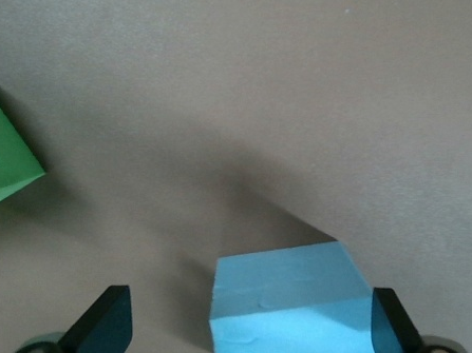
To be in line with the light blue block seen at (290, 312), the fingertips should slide 1.5 cm right.
